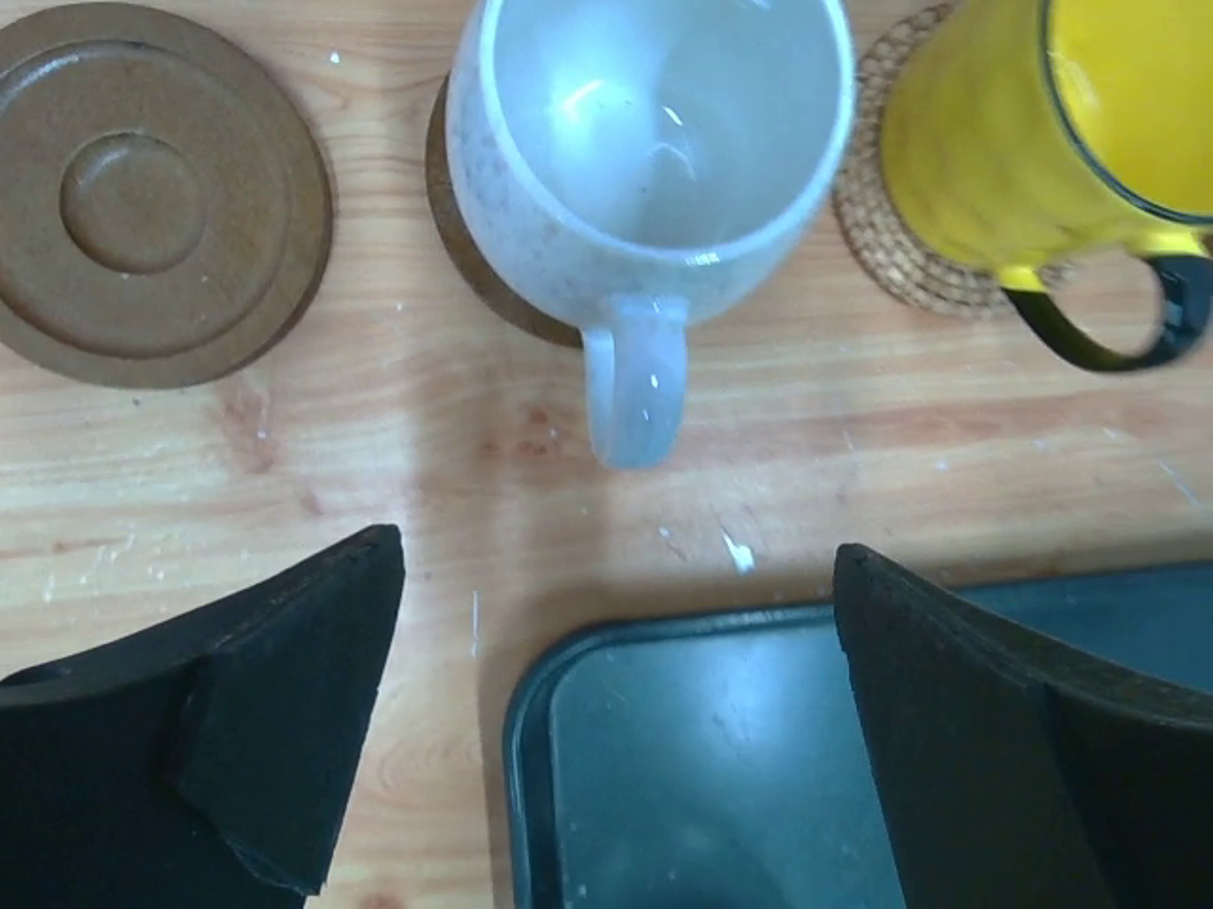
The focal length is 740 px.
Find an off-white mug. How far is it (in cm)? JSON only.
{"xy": [647, 146], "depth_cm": 23.2}
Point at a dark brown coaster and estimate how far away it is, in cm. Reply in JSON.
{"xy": [165, 213], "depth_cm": 21.9}
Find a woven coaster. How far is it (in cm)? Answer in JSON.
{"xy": [923, 279], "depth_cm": 25.5}
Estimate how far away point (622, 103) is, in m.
0.228
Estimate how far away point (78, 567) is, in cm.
22.9
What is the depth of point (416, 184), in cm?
23.4
